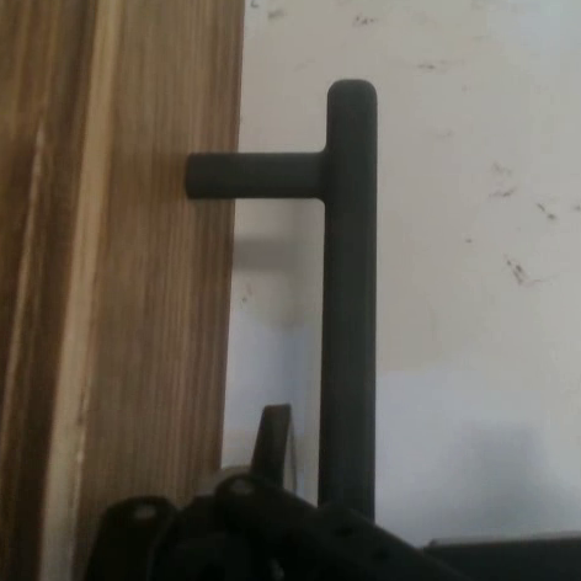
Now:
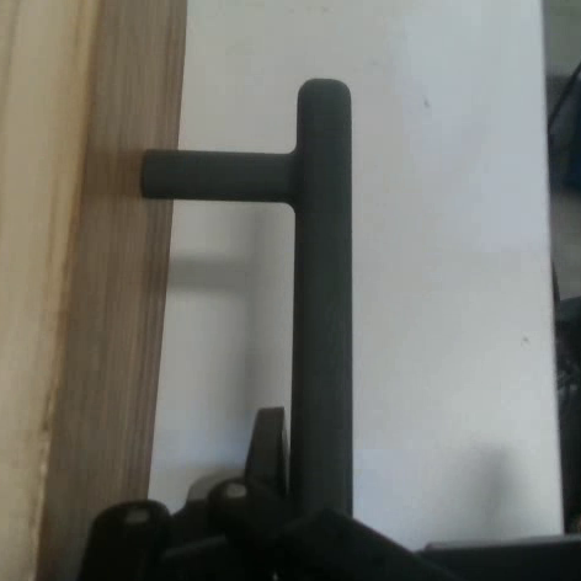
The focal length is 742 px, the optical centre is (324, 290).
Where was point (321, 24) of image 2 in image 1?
out of view
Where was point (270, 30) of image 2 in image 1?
out of view
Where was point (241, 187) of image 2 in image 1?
moved
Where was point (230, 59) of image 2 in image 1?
out of view
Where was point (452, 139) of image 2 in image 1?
out of view
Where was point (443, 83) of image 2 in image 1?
out of view
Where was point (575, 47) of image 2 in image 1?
out of view
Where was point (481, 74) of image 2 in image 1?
out of view
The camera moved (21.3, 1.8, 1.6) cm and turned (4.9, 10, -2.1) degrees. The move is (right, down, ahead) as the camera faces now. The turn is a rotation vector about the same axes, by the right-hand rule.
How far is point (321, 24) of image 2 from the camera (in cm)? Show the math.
Same point in image 1: out of view, so can't triangulate
Depth ~ 29.8 cm
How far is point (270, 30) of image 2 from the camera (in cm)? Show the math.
Same point in image 1: out of view, so can't triangulate
Depth ~ 29.6 cm
